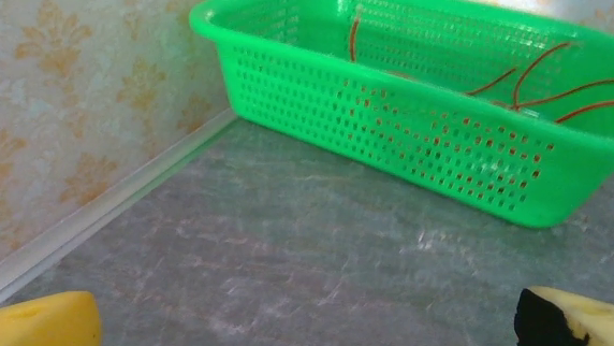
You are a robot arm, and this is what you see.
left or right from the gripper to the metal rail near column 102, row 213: Left
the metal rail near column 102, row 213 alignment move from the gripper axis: 14 centimeters to the left, 9 centimeters down
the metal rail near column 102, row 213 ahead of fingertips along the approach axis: 17 centimeters
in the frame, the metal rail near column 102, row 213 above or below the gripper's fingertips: Above
